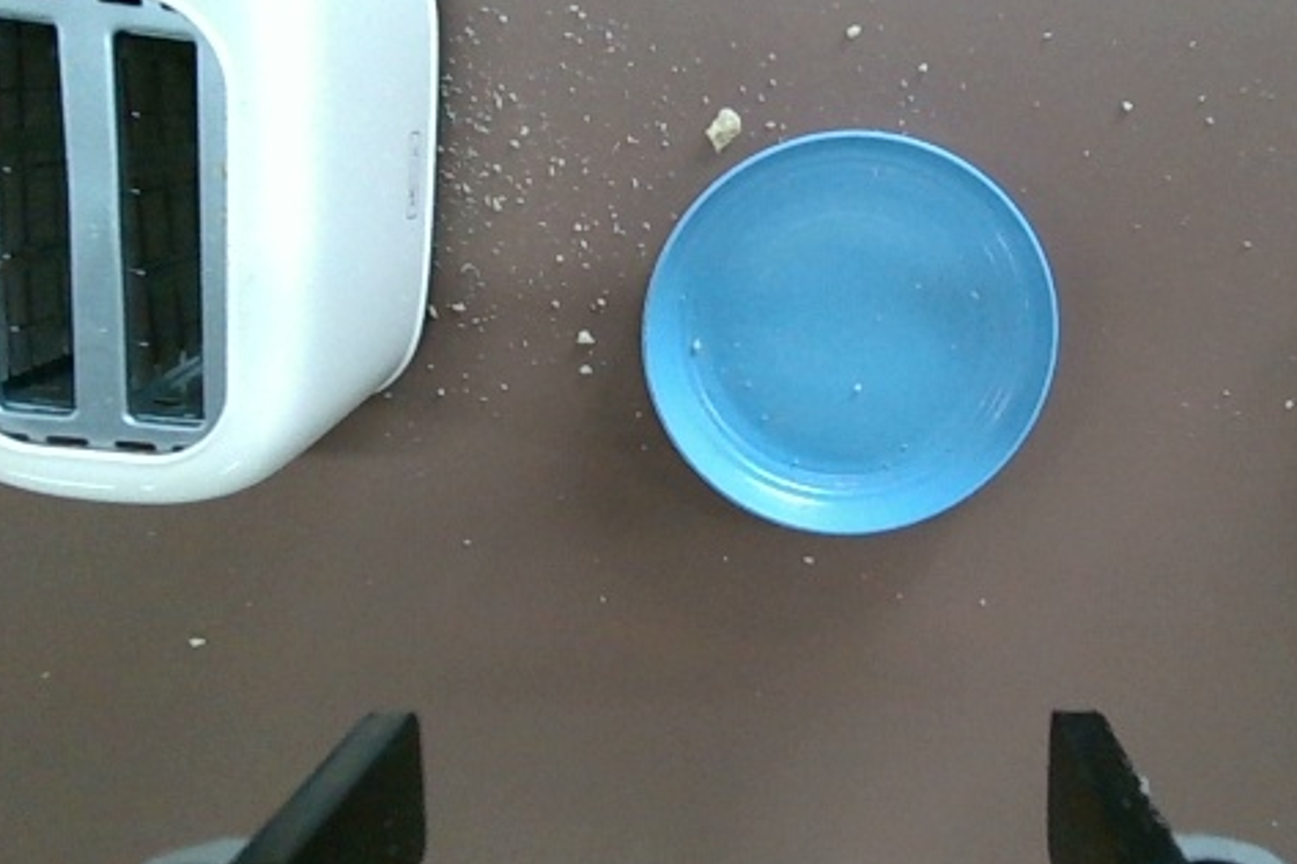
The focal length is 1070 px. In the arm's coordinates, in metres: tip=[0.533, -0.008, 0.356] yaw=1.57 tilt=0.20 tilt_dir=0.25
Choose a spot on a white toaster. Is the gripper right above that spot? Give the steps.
White toaster: pixel (179, 34)
Going straight down, the gripper lands at: (746, 259)
Error right in the image ~ -0.170 m
Error up in the image ~ 0.109 m
Image right, in the arm's axes = (cos(yaw), sin(yaw)) = (cos(1.57), sin(1.57)) = (0.001, 1.000)
Image up, in the arm's axes = (-sin(yaw), cos(yaw)) = (-1.000, 0.001)
Move = error right * image right + error up * image up = -0.170 * (0.001, 1.000) + 0.109 * (-1.000, 0.001) = (-0.109, -0.170) m
New position = tip + move = (0.533, -0.008) + (-0.109, -0.170) = (0.424, -0.178) m
Length of the move = sqrt((-0.109)**2 + (-0.170)**2) = 0.202 m
Lined up (within 0.02 m)? 0.202 >= 0.02, so no
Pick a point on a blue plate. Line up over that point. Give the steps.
Blue plate: pixel (848, 305)
Going straight down, the gripper lands at: (746, 259)
Error right in the image ~ 0.049 m
Error up in the image ~ -0.025 m
Image right, in the arm's axes = (cos(yaw), sin(yaw)) = (cos(1.57), sin(1.57)) = (0.001, 1.000)
Image up, in the arm's axes = (-sin(yaw), cos(yaw)) = (-1.000, 0.001)
Move = error right * image right + error up * image up = 0.049 * (0.001, 1.000) + (-0.025) * (-1.000, 0.001) = (0.025, 0.049) m
New position = tip + move = (0.533, -0.008) + (0.025, 0.049) = (0.558, 0.041) m
Length of the move = sqrt(0.025**2 + 0.049**2) = 0.055 m
Lined up already (within 0.02 m)? 0.055 >= 0.02, so no
